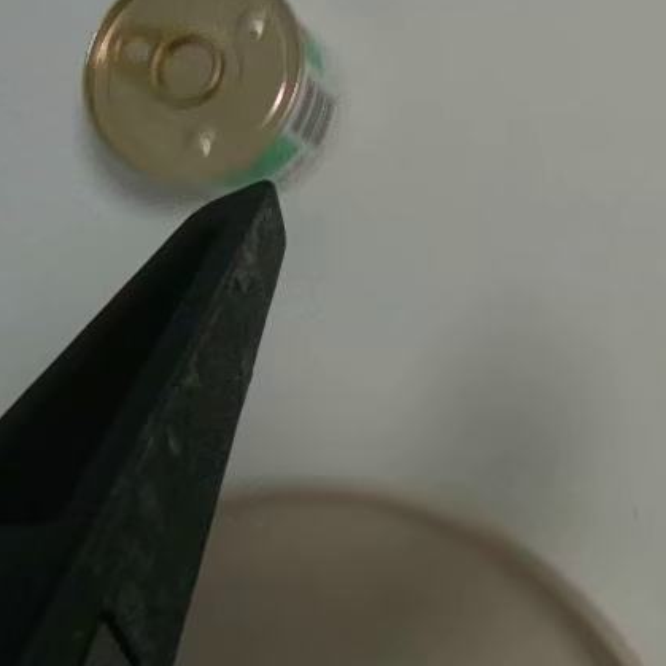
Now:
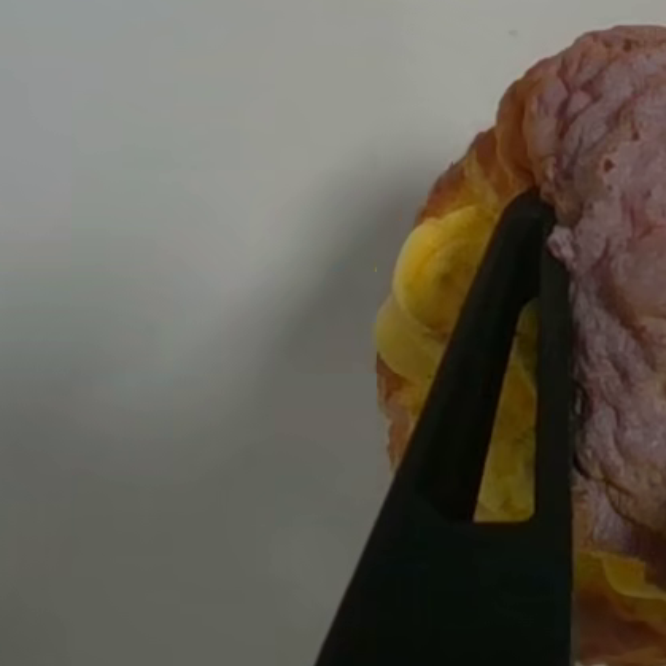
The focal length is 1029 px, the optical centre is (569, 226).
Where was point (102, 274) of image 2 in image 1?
out of view
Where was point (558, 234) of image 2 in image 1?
out of view
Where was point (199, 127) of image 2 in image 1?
out of view
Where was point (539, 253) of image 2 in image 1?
out of view
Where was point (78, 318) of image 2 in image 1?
out of view
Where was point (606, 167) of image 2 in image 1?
out of view
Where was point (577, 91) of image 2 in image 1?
out of view
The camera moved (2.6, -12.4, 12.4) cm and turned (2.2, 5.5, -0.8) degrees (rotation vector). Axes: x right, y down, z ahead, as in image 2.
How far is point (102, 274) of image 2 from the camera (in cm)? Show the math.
Match in image 1: out of view, so can't triangulate
Depth by eye ≈ 21.7 cm
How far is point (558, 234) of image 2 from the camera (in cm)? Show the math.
Match in image 1: out of view, so can't triangulate
Depth by eye ≈ 10.7 cm
